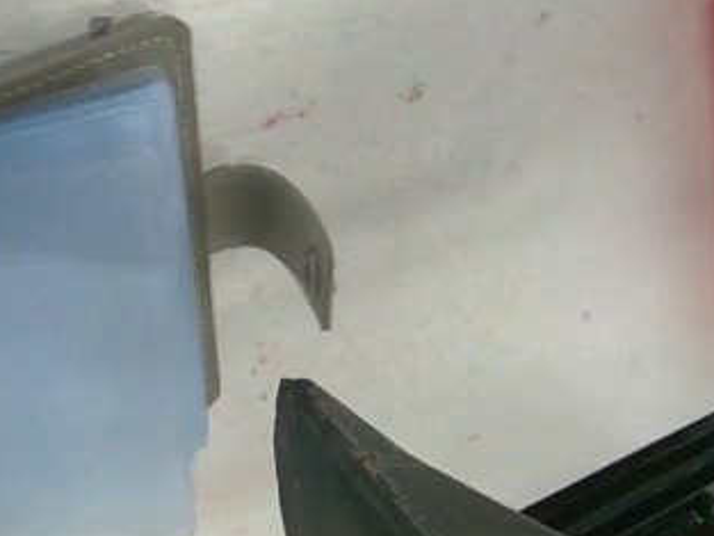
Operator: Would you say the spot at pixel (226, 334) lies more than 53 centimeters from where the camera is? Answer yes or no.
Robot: No.
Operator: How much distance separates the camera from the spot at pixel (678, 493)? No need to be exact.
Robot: Approx. 51 centimeters.
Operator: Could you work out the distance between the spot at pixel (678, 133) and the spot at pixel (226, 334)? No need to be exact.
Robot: Approx. 18 centimeters.
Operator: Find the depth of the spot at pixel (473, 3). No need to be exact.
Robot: Approx. 25 centimeters.
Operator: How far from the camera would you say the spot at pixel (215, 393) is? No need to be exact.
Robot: Approx. 25 centimeters.
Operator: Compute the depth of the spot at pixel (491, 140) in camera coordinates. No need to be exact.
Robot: Approx. 28 centimeters.
